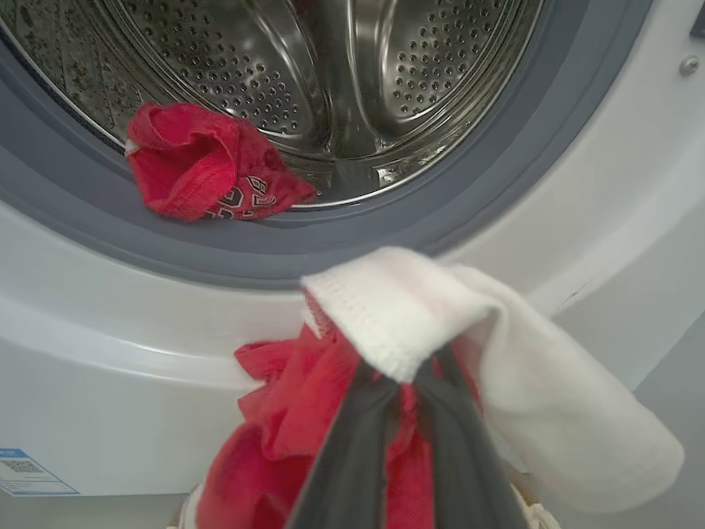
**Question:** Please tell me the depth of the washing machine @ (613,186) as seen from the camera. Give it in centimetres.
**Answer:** ~20.2 cm

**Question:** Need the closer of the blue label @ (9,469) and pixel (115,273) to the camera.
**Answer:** pixel (115,273)

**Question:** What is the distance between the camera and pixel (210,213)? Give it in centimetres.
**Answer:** ~25.8 cm

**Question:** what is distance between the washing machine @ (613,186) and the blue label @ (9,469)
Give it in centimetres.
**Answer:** ~53.8 cm

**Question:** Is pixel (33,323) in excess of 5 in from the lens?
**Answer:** yes

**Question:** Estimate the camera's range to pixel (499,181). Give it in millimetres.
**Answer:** ~201 mm

